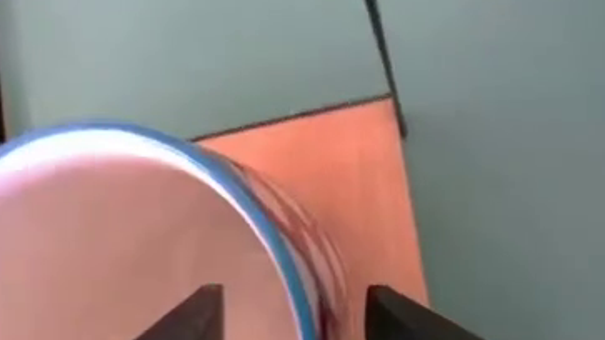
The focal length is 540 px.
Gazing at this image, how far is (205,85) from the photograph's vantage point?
0.254m

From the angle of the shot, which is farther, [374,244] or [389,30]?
[389,30]

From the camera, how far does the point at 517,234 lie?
218 millimetres

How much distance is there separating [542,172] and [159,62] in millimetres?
175

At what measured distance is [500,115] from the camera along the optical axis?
0.223 meters

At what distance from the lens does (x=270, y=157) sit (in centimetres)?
19.2

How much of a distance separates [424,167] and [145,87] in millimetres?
136

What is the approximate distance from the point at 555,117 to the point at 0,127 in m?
0.263

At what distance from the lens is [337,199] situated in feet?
0.608

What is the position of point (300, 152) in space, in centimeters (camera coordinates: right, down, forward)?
(-0.1, -0.6, 18.9)

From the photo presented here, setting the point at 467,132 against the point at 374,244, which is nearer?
the point at 374,244

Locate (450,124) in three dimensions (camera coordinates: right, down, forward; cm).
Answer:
(5.9, -1.8, 22.8)

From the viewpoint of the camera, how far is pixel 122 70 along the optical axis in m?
0.265

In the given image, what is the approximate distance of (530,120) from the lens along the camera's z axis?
0.725 feet

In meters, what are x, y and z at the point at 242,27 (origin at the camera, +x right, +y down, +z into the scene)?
(-0.028, -0.065, 0.252)

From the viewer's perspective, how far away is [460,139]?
0.226 m

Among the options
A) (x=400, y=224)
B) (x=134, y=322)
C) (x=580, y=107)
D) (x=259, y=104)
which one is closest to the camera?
(x=134, y=322)

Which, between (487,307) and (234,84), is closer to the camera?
(487,307)

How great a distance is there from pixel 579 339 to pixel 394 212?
0.095 m

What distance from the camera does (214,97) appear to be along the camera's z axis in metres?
0.252

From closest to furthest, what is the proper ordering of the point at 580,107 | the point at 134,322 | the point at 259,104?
the point at 134,322, the point at 580,107, the point at 259,104

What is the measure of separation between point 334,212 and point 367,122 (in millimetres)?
32

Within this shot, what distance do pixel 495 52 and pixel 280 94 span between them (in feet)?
0.291
